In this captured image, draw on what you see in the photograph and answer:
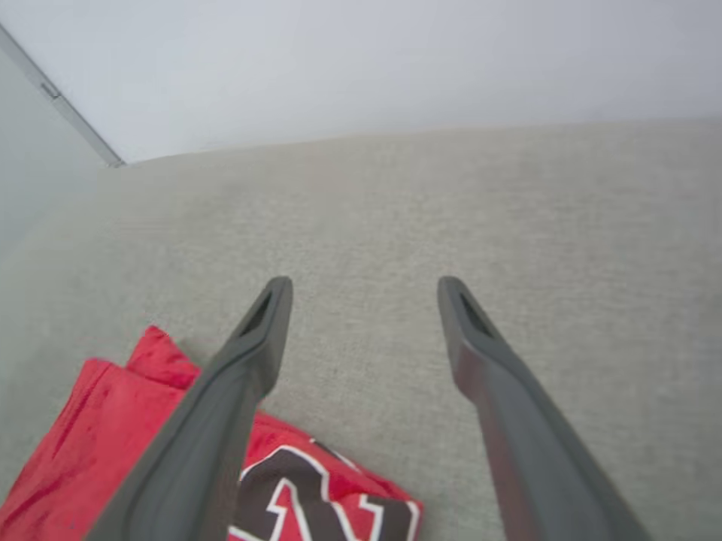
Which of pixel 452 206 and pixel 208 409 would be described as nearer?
pixel 208 409

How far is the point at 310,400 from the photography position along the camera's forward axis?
21.3cm

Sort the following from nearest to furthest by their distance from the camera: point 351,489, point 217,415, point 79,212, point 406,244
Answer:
1. point 217,415
2. point 351,489
3. point 406,244
4. point 79,212

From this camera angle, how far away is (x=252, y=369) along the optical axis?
0.08 meters

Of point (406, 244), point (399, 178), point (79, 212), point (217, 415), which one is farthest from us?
point (79, 212)

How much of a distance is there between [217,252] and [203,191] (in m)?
0.14

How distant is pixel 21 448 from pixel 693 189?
50.8 cm

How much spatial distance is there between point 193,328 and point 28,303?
0.26 metres

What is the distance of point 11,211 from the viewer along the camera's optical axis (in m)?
0.77

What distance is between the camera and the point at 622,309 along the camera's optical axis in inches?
7.71

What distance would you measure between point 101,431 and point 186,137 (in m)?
0.75

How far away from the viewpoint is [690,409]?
15.9 cm

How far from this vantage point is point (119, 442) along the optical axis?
198 mm

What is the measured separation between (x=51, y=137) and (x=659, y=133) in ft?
3.68

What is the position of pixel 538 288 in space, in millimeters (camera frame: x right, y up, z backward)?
(105, -10, -218)

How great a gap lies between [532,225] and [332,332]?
154mm

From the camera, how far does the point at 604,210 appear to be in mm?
244

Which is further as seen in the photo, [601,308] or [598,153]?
[598,153]

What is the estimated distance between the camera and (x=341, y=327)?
0.24 metres

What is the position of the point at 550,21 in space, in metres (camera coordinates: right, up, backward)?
(0.222, 0.293, -0.416)

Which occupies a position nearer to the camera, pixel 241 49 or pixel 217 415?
pixel 217 415

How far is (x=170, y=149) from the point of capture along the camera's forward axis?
0.85 metres

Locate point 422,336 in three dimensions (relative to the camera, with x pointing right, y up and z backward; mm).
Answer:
(36, -39, -218)
